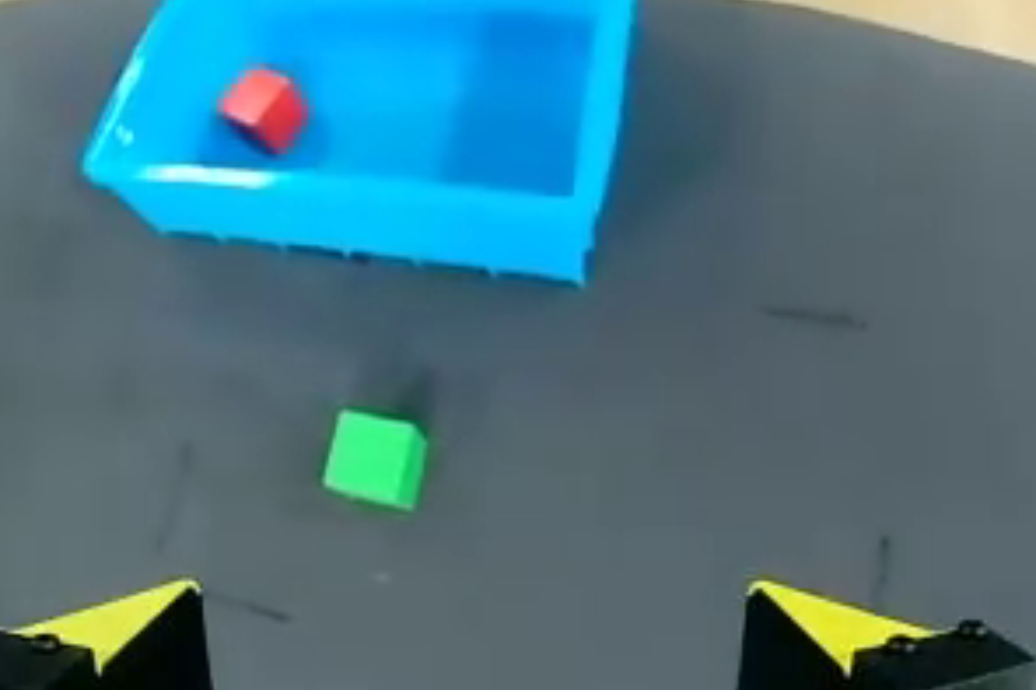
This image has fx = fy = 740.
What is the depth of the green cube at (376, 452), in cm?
27.8
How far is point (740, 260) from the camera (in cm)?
31.0
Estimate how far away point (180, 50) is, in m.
0.33
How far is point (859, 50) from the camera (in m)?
0.34
